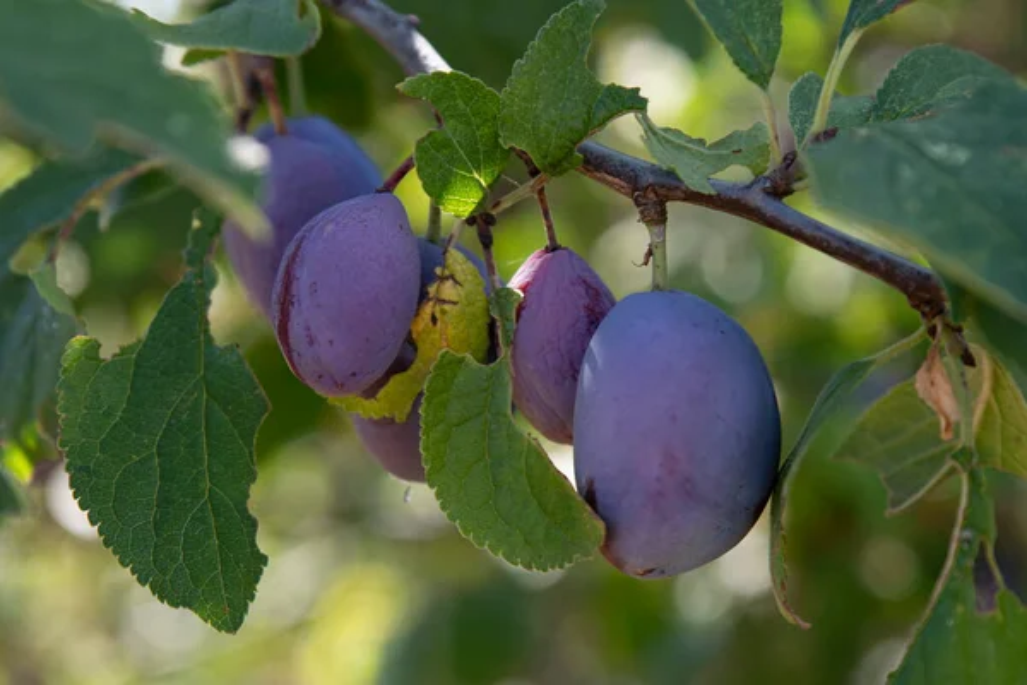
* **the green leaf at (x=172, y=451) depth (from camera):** 33 centimeters
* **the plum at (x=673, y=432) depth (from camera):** 29 centimeters
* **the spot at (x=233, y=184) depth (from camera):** 23 centimeters
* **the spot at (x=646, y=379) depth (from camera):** 29 centimeters
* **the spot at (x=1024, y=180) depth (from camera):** 27 centimeters
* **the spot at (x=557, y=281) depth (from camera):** 31 centimeters
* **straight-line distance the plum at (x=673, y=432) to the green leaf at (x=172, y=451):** 9 centimeters
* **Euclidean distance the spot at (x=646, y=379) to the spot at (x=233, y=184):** 8 centimeters
